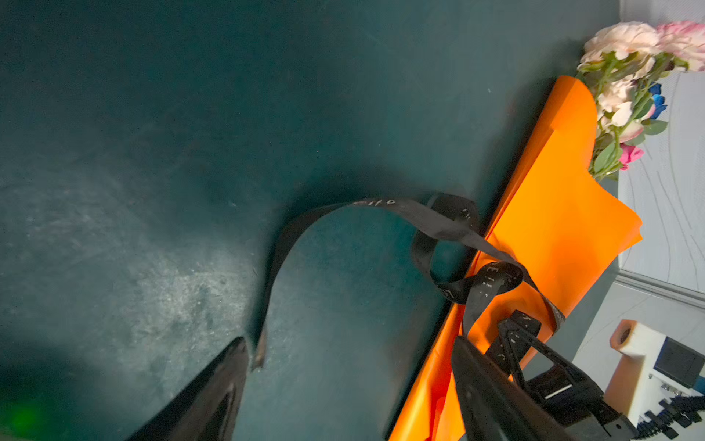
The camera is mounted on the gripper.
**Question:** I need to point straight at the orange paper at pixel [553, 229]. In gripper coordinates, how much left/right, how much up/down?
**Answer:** 246 millimetres right and 60 millimetres down

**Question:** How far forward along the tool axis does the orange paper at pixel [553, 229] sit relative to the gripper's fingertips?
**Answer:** about 189 millimetres

